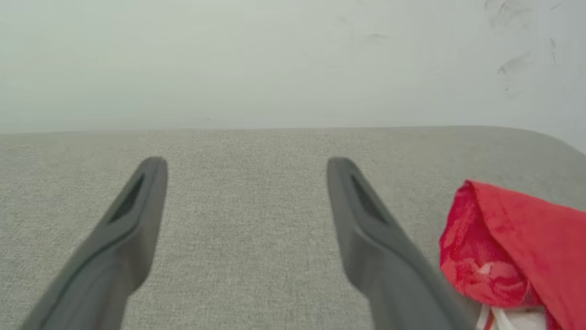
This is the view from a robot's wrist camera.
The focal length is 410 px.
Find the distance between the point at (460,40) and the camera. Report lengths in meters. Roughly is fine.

approx. 0.62 m

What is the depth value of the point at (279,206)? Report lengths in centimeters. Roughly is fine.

approx. 36 cm

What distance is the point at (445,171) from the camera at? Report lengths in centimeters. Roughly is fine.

approx. 42 cm

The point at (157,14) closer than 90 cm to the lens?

yes

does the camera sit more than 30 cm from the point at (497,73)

yes

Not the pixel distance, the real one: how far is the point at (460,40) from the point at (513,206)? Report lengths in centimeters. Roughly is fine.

approx. 39 cm

